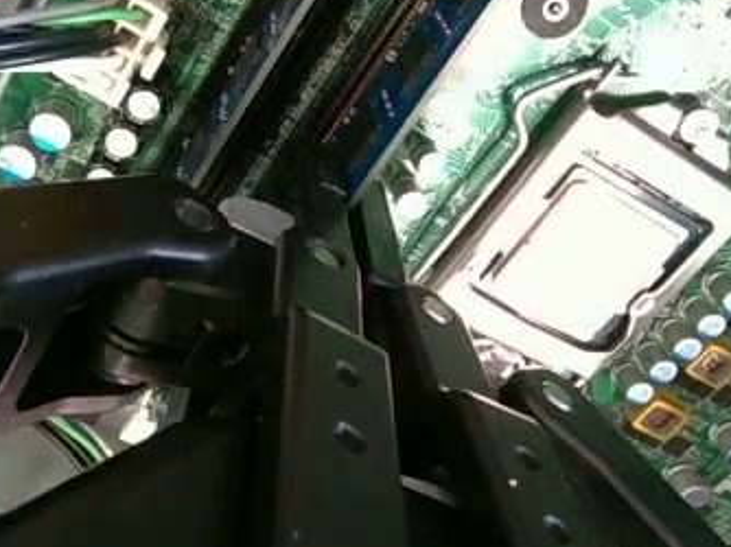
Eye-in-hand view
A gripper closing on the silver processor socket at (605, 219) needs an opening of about 5.5 centimeters.
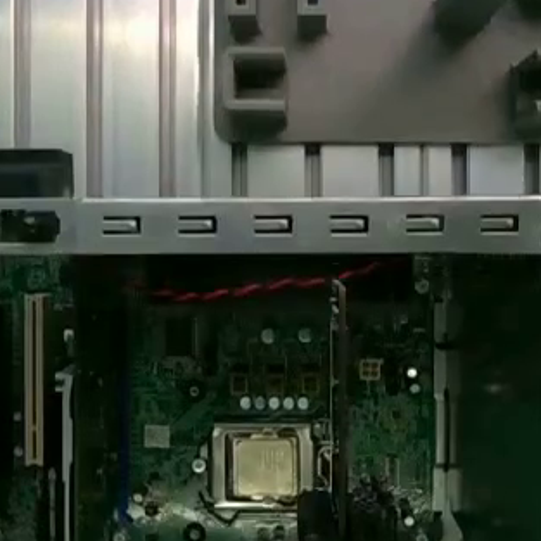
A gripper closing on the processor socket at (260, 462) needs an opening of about 5.2 centimeters.
